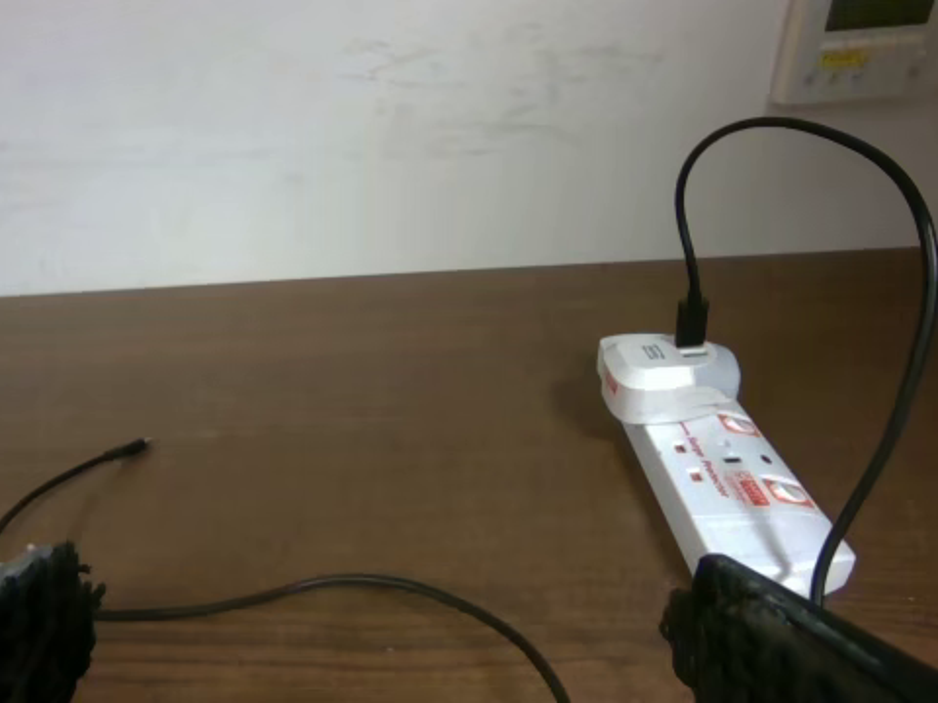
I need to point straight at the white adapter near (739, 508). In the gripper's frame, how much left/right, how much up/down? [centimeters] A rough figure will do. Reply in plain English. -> The in-plane displacement from the gripper axis to the white adapter near (739, 508) amounts to 16 cm to the right and 12 cm down.
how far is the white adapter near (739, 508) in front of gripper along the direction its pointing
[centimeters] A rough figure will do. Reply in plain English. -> That'd be 17 cm.
